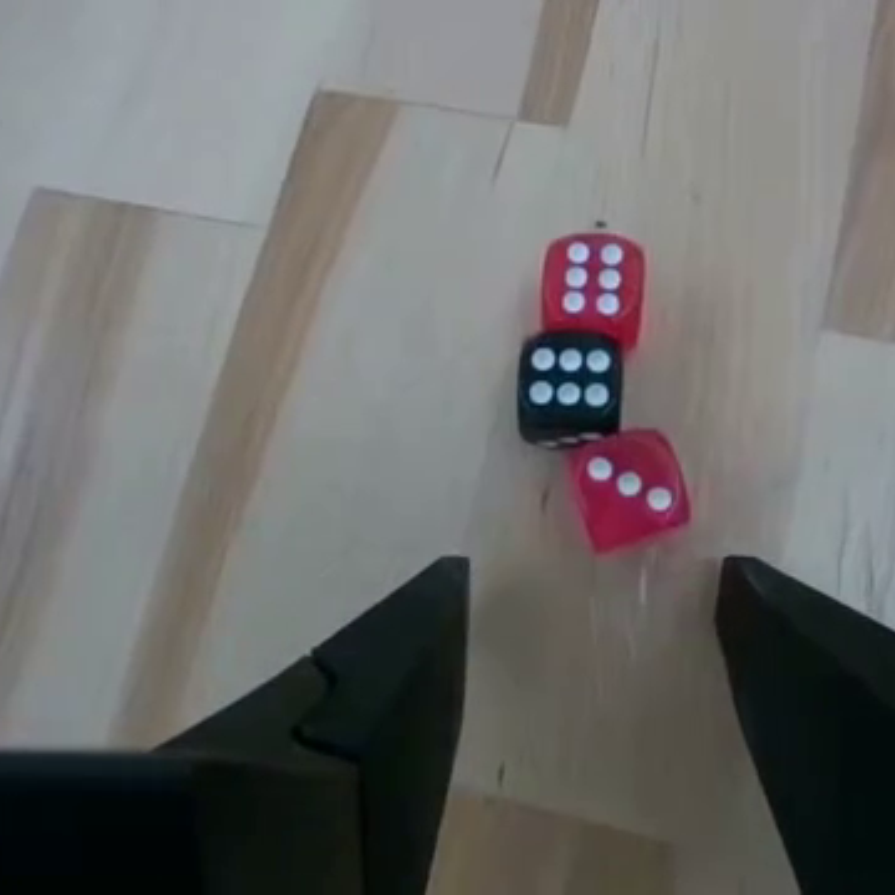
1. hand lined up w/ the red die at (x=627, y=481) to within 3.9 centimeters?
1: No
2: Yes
2
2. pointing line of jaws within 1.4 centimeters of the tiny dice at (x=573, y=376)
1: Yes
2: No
2
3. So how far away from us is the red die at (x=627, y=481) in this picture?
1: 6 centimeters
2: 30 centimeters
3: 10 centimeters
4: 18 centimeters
3
